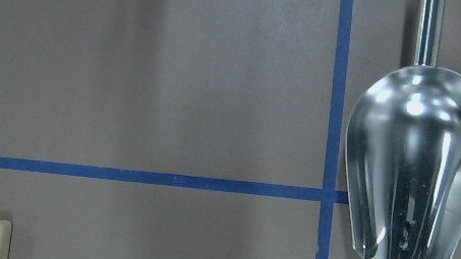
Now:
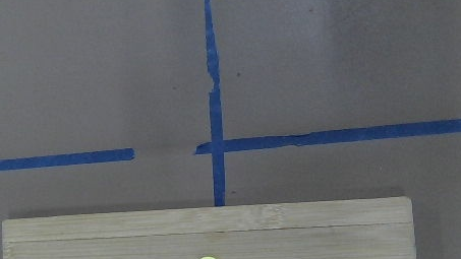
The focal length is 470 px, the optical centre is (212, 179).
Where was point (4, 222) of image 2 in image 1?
out of view
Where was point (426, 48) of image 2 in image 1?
[54, 99]
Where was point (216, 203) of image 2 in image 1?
out of view
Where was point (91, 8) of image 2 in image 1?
out of view
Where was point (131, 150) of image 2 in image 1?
out of view
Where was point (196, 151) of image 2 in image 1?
out of view
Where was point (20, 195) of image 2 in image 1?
out of view
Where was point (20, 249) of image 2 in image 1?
out of view
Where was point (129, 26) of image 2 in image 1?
out of view
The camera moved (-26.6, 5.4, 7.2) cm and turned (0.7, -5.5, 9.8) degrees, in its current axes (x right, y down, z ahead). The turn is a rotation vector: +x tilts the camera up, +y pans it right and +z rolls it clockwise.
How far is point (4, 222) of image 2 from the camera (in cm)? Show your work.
In image 1: out of view, so can't triangulate
Estimated depth ≈ 40.5 cm
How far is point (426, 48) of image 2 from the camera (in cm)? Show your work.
In image 1: (54, 99)
Lens distortion: small
Without the rotation = (54, 99) rotated by (-0.7, 5.5, -9.8) degrees = (92, 130)
Parallax in x = 92 - 426 = -334 px
Pixels from centre = 92 - 212 = -120 px
Depth = (focal length · move right - pixels from centre · move ahead) / parallax = (470 · (-26.6) - (-120) · 7.2) / (-334) = (-12502 - (-864)) / (-334) = -11638 / (-334) = 34.8 cm
